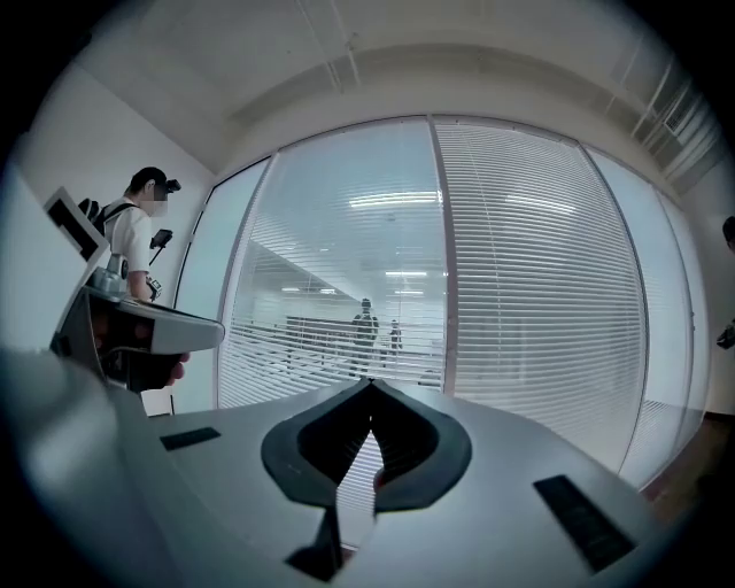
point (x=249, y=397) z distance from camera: 58 centimeters
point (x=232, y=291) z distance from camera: 71 centimeters
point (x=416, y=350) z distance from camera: 50 centimeters
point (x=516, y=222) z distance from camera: 48 centimeters
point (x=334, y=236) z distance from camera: 64 centimeters
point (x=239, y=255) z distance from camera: 75 centimeters
